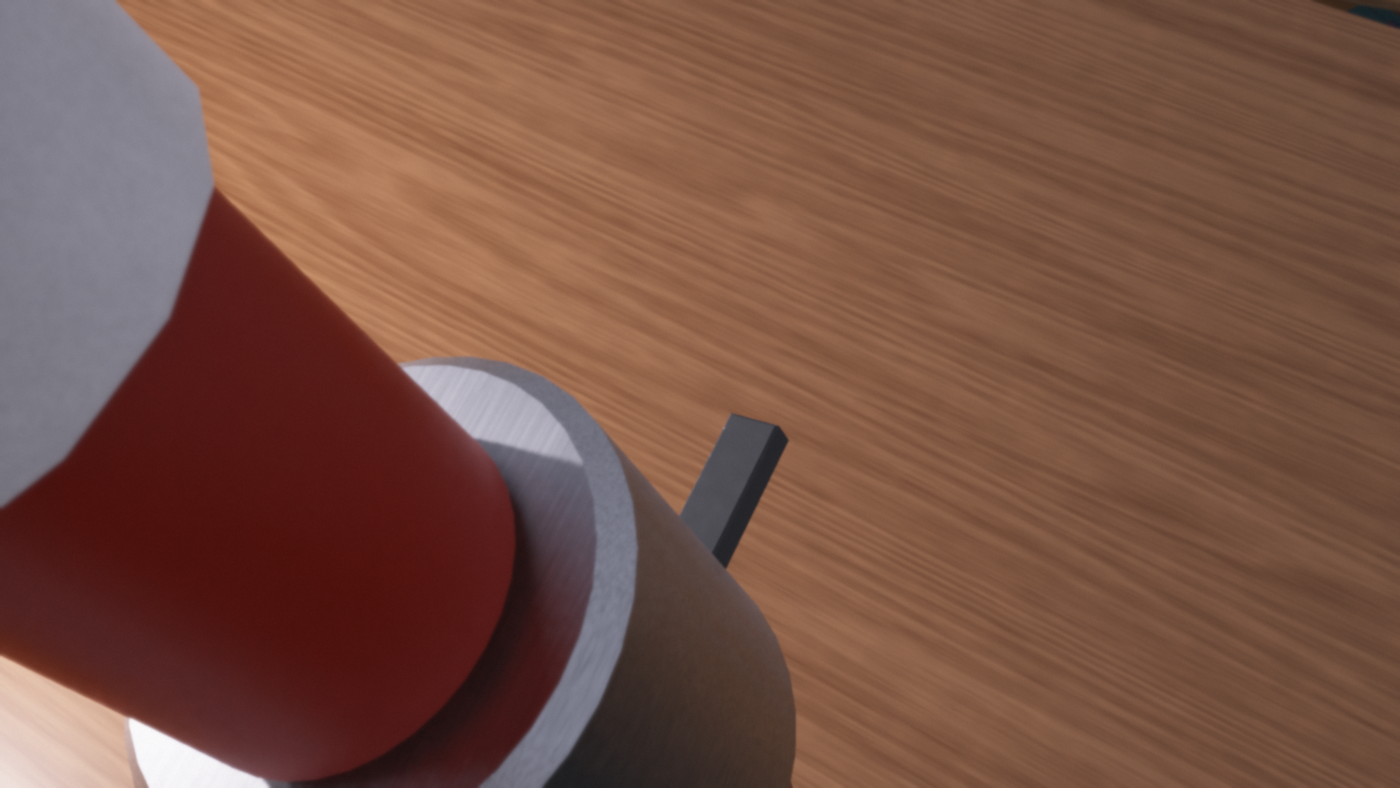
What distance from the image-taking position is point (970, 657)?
49.9 centimetres

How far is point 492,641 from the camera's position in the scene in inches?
6.47

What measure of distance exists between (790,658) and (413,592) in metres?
0.36

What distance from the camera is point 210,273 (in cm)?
12.3

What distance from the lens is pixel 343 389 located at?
0.14 m

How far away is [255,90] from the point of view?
0.69 meters

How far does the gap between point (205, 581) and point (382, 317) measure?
483 millimetres

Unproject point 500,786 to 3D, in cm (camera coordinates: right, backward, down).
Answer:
(-2.1, -15.6, 4.1)

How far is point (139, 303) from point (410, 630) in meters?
0.05

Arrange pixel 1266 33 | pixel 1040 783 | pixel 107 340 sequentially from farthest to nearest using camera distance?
pixel 1266 33 → pixel 1040 783 → pixel 107 340

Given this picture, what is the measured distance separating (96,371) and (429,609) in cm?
5.3

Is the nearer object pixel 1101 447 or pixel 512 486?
pixel 512 486

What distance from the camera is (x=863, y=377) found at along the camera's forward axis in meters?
0.57

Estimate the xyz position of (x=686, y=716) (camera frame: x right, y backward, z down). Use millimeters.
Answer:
(-2, -177, 39)

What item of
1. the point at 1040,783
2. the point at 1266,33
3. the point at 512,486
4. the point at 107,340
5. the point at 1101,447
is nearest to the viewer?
the point at 107,340

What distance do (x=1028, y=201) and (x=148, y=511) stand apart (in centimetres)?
55.0

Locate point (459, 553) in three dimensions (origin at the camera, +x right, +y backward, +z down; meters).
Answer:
(-0.025, -0.155, 0.017)

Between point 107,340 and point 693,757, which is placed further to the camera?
point 693,757

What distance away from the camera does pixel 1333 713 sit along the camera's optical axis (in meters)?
0.48

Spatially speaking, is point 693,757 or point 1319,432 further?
point 1319,432

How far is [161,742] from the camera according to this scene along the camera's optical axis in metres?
0.17

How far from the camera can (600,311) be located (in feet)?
1.97

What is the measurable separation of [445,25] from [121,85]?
0.63 m
